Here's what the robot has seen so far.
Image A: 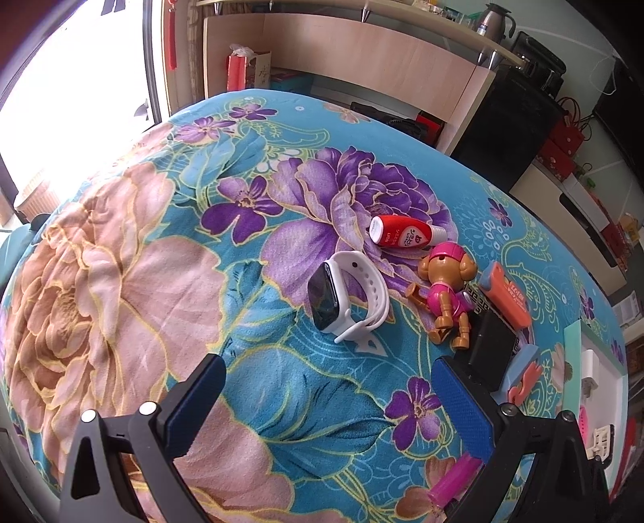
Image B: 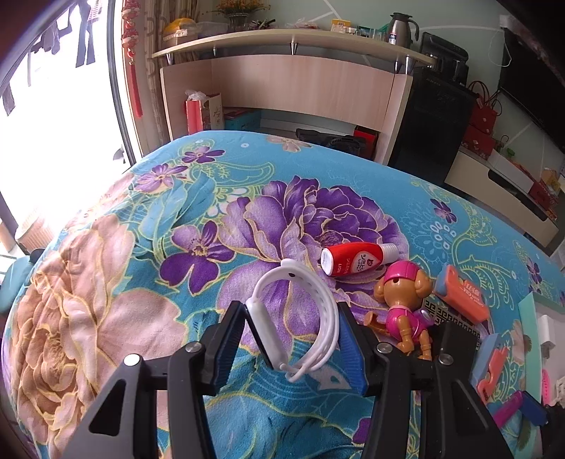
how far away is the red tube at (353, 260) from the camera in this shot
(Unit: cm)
~16.7 cm
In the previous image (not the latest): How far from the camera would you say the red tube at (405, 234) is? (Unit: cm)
~19.0 cm
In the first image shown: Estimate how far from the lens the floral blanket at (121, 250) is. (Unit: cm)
~14.5 cm
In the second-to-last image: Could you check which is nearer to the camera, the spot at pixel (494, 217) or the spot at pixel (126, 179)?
the spot at pixel (126, 179)
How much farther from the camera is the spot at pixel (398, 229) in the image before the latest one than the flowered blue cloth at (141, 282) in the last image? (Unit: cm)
3.5 cm
